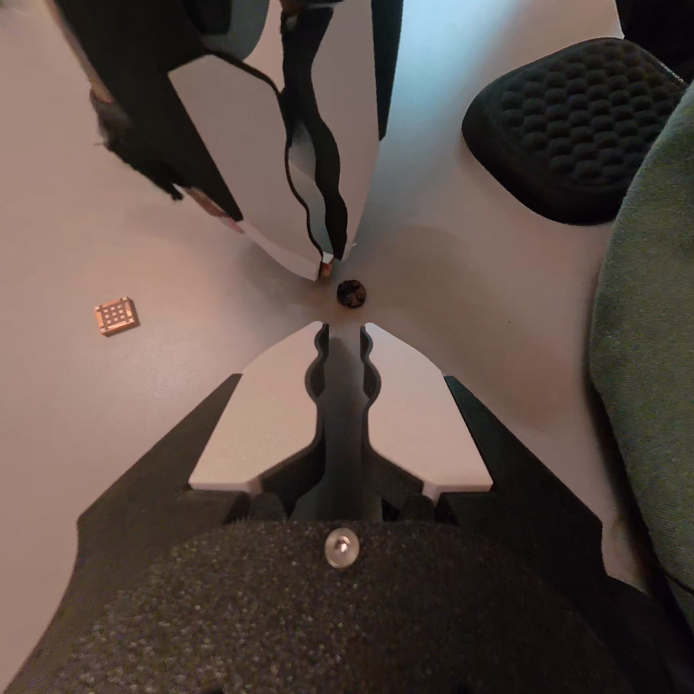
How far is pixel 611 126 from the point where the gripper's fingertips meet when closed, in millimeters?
232

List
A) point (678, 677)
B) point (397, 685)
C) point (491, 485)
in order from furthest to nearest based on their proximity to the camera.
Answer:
point (678, 677)
point (491, 485)
point (397, 685)

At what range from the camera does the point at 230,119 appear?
3.30 inches

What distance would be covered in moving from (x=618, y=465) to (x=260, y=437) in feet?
0.575

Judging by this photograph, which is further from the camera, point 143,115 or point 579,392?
point 579,392

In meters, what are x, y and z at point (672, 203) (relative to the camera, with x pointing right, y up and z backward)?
(0.148, 0.065, -0.132)

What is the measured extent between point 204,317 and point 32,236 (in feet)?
0.351

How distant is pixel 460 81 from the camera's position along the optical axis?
0.229m

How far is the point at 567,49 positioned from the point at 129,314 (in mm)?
351

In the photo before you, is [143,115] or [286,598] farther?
[143,115]

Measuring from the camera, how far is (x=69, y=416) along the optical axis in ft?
0.435

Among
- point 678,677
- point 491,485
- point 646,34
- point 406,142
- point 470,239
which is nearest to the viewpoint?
point 491,485

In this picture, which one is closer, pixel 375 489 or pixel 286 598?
pixel 286 598

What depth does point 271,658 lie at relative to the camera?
0.038 m

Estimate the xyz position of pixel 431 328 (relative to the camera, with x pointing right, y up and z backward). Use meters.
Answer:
(0.046, 0.010, -0.161)

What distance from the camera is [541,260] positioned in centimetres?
18.1

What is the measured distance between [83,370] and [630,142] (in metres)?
0.347

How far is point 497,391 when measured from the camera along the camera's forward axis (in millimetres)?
152

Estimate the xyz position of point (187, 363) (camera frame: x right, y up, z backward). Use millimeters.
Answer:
(-79, -8, -145)

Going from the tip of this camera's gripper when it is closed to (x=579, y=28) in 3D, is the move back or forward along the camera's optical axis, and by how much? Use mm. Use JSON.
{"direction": "forward", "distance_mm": 121}

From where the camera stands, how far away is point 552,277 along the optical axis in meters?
0.177

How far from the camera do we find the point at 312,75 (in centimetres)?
9.0

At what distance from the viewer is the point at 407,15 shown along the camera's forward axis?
0.252 m

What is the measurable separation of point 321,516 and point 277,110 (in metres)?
0.152

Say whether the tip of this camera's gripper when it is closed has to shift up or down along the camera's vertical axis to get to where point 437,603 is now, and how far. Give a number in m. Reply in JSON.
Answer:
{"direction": "down", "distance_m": 0.047}

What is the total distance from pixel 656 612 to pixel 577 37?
0.415 meters

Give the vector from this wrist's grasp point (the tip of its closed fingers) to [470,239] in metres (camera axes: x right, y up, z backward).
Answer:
(0.078, 0.058, -0.038)
